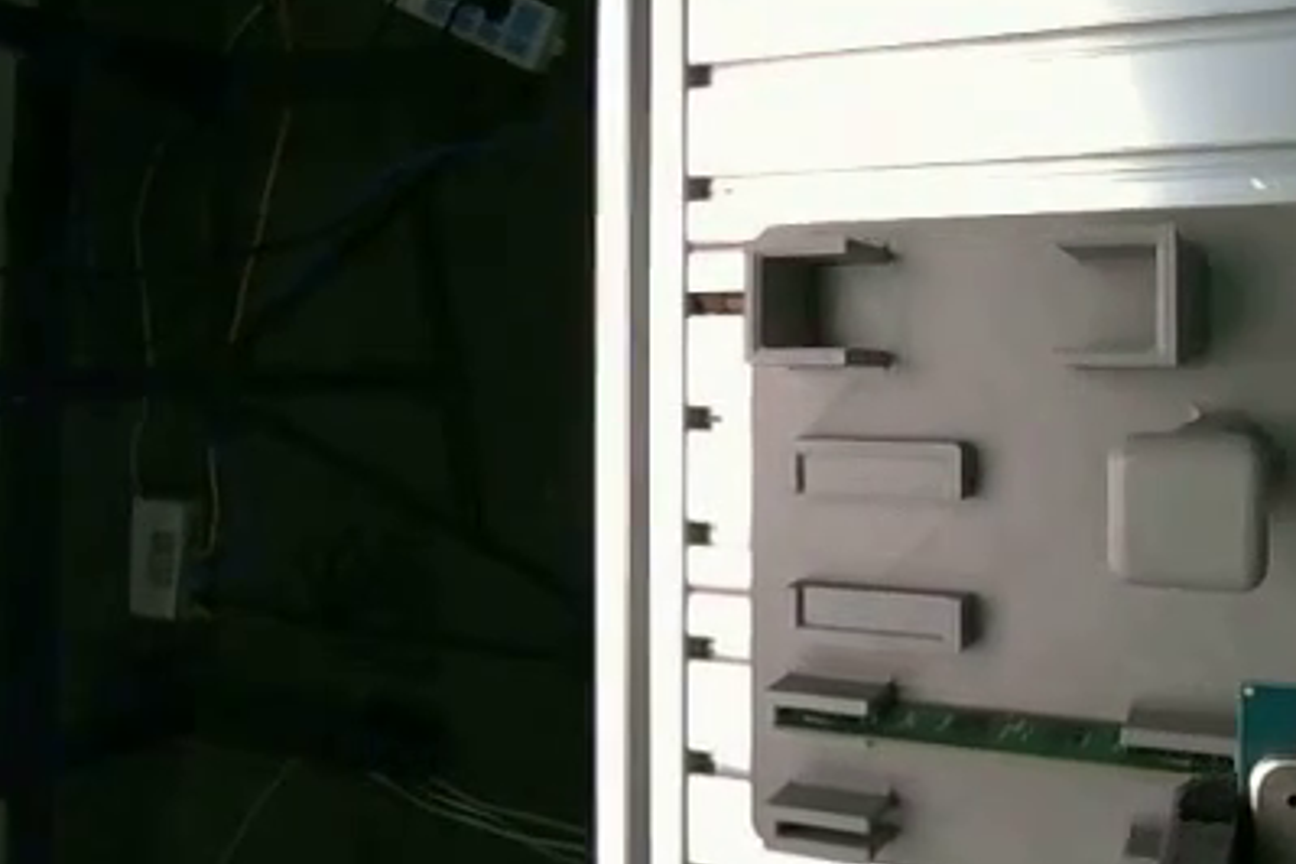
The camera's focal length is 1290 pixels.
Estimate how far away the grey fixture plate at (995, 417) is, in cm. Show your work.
Actual size ≈ 17.4 cm
Edge pixels: (1112, 215), (1126, 842)
Size in the image = √((1126 − 1112)² + (842 − 215)²) = 627 px
Depth = focal length × actual size / size in the image = 1290 × 17.4 / 627 = 35.8 cm
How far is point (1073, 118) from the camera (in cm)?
37.5
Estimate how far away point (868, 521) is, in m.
0.389
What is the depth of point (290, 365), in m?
1.492
